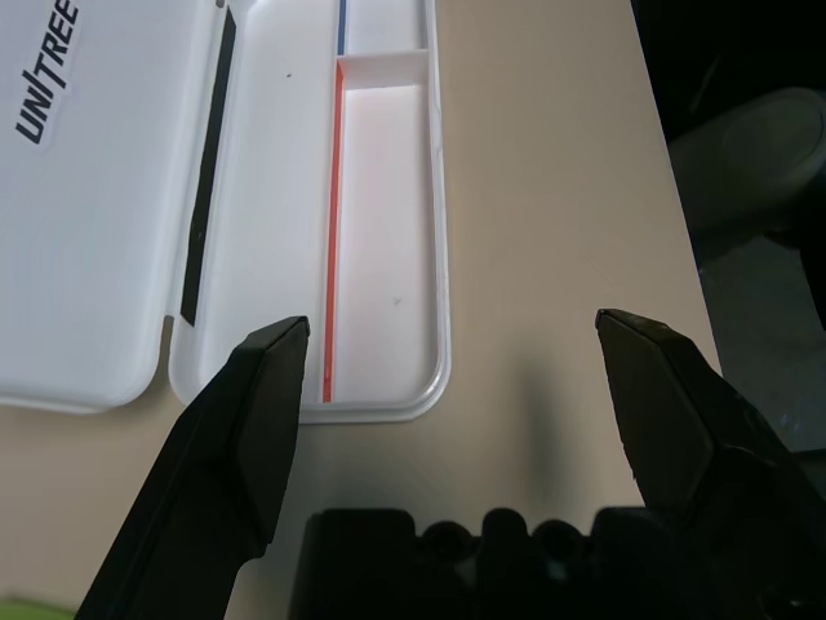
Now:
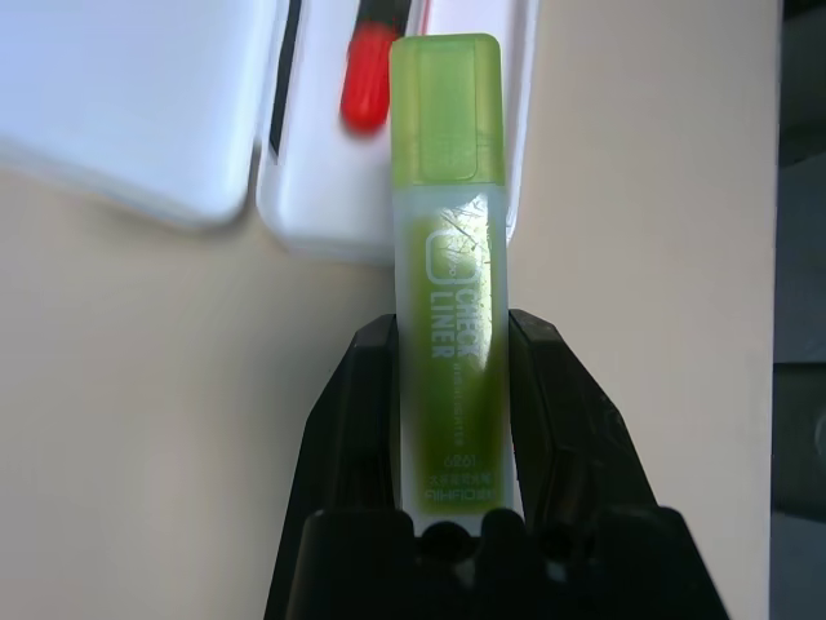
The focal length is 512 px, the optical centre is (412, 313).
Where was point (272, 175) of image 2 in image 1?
[188, 340]
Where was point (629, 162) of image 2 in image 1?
[552, 289]
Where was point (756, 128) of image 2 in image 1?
[666, 244]
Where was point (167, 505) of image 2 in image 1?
out of view
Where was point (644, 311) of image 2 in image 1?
[598, 442]
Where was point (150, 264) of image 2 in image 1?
[50, 458]
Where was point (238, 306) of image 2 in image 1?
hidden
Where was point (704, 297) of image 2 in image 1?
hidden
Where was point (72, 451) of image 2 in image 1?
out of view
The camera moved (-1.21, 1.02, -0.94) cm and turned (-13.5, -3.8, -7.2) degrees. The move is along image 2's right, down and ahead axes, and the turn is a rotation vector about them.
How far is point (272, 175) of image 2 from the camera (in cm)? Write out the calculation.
Same point in image 1: (188, 340)
Lens distortion: small
With the camera's turn undone = (188, 340) rotated by (13.5, 3.8, 7.2) degrees = (229, 193)
Disparity in x = 229 − 272 = -43 px
Pixels from centre = 229 − 412 = -183 px
Depth = (focal length × move right − pixels from centre × move ahead) / disparity = (512 × (-1.21) − (-183) × (-0.94)) / (-43) = (-619.52 − 172.02) / (-43) = -791.54 / (-43) = 18.4 cm
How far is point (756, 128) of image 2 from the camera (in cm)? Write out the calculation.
Same point in image 1: (666, 244)
Lens distortion: small
With the camera's turn undone = (666, 244) rotated by (13.5, 3.8, 7.2) degrees = (741, 149)
Disparity in y = 149 − 128 = 21 px
Pixels from centre = 149 − 313 = -164 px
Depth = (focal length × move down − pixels from centre × move ahead) / disparity = (512 × 1.02 − (-164) × (-0.94)) / 21 = (522.24 − 154.16) / 21 = 368.08 / 21 = 17.5 cm
